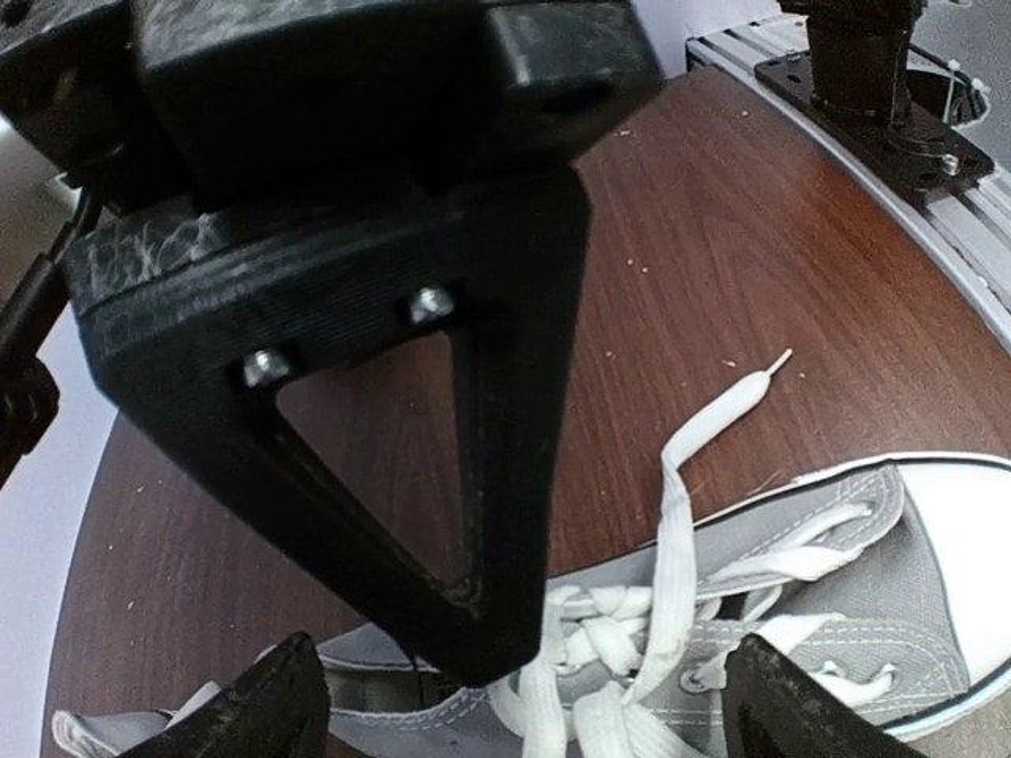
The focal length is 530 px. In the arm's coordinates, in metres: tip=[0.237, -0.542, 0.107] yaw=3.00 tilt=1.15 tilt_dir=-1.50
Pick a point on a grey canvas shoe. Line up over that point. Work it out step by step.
Grey canvas shoe: pixel (864, 567)
Where the gripper would land: (525, 669)
Error right in the picture ≈ 0.075 m
Error up in the picture ≈ 0.019 m
Picture right, in the arm's axes = (cos(yaw), sin(yaw)) = (cos(3.00), sin(3.00)) = (-0.990, 0.141)
Picture up, in the arm's axes = (-sin(yaw), cos(yaw)) = (-0.141, -0.990)
Move = error right × picture right + error up × picture up = 0.075 × (-0.990, 0.141) + 0.019 × (-0.141, -0.990) = (-0.077, -0.008) m
Target = tip + move = (0.237, -0.542) + (-0.077, -0.008) = (0.160, -0.550) m
Length of the move = √((-0.077)² + (-0.008)²) = 0.077 m
Lined up before moving (within 0.02 m)? 0.077 ≥ 0.02, so no
